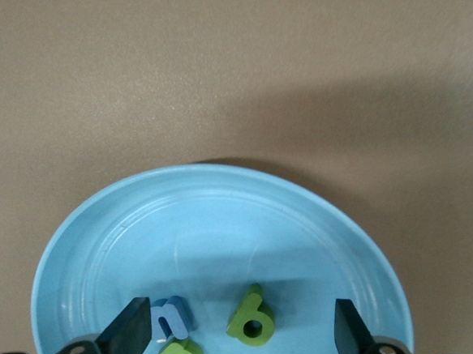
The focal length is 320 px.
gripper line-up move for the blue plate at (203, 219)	left 2 centimeters, then up 5 centimeters
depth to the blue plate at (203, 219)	17 centimeters
